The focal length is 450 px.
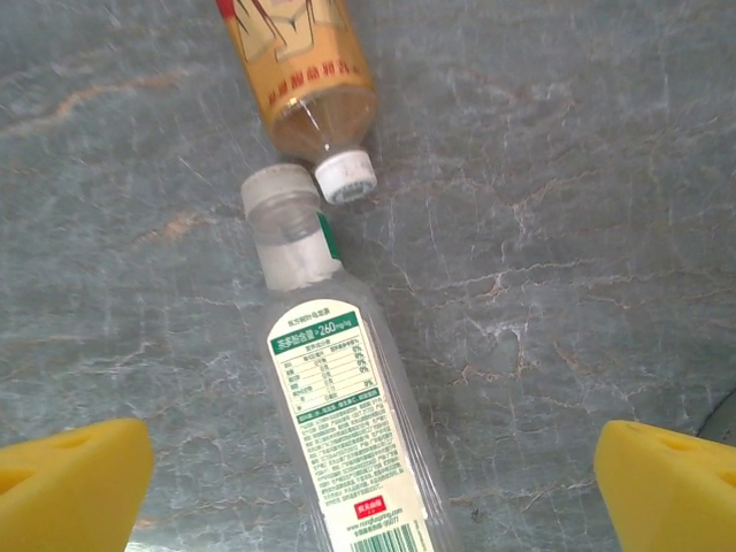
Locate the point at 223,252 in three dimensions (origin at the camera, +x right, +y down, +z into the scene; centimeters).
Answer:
(-9.0, -1.2, 27.0)

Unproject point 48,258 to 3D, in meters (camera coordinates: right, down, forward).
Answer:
(-0.197, -0.009, 0.271)

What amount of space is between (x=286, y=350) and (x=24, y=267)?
0.625ft

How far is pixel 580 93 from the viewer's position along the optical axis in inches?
11.25

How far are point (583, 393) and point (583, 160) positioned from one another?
0.462 ft

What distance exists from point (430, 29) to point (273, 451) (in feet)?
0.920

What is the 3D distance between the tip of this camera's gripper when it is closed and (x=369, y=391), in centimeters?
10.1

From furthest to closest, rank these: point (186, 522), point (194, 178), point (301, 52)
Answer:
point (194, 178) → point (186, 522) → point (301, 52)

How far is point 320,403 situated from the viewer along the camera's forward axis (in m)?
0.193

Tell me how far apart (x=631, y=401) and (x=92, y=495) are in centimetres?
26.4

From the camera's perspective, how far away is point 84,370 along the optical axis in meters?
0.258

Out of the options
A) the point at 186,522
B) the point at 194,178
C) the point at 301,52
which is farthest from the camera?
the point at 194,178

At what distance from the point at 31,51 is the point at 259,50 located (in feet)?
0.603

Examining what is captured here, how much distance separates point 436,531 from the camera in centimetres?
18.2

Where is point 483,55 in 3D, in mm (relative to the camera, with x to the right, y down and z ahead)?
(72, -141, 291)

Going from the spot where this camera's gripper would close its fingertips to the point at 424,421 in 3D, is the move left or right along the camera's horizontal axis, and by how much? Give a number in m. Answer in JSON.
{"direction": "right", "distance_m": 0.029}

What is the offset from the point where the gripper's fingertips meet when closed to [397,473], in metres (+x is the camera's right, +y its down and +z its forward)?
(0.010, 0.048, 0.092)

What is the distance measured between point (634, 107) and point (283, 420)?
0.920ft

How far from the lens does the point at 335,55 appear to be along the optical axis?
0.736 feet

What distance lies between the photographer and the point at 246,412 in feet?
0.831

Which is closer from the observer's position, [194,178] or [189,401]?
[189,401]

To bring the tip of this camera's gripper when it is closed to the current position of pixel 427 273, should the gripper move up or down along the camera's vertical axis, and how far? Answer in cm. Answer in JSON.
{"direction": "up", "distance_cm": 3.5}

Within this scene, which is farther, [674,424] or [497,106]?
[497,106]

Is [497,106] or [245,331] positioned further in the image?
[497,106]

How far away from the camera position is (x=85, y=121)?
0.286 metres

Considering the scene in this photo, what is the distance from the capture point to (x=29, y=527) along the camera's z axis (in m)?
0.062

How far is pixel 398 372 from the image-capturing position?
20.1cm
